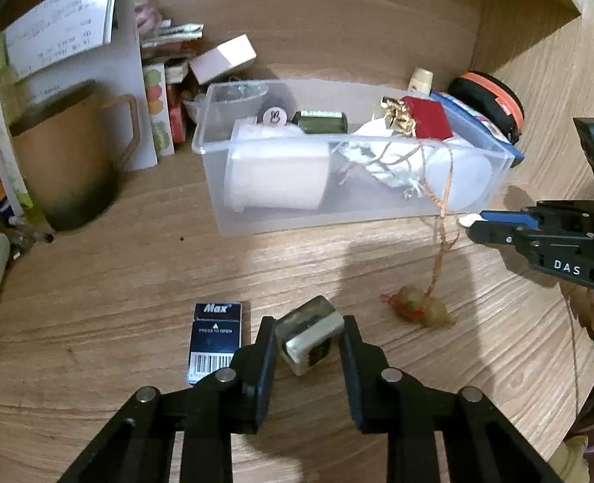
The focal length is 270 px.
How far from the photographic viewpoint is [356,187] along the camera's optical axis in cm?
17.8

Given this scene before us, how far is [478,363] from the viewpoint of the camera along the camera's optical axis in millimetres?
125

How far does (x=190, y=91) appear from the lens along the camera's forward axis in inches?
10.09

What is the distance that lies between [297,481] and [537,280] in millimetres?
256

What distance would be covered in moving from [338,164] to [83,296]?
0.194m

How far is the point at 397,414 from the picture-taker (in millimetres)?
59

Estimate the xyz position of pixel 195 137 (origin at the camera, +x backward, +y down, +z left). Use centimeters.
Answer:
(-13.8, -6.0, 5.8)

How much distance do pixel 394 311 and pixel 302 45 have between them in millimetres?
368

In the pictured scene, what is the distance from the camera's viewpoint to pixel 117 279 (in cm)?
15.4

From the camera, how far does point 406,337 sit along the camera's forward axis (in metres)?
0.139

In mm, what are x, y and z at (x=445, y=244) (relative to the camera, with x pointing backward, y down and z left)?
(-197, 1, -122)

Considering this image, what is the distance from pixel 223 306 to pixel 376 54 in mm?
430

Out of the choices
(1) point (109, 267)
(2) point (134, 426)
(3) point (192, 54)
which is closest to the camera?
(2) point (134, 426)

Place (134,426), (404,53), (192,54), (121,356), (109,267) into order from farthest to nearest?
(404,53) > (192,54) > (109,267) > (121,356) > (134,426)

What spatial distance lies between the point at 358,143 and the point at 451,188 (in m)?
0.107

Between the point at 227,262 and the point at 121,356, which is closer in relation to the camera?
the point at 121,356

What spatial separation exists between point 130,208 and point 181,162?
0.263 feet

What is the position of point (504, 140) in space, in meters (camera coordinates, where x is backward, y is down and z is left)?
(-0.302, -0.163, -0.317)

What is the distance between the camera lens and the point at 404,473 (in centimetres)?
3.8

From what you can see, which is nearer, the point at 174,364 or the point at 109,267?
the point at 174,364

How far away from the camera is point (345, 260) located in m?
0.179

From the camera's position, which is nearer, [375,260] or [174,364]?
[174,364]

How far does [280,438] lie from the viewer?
0.099m
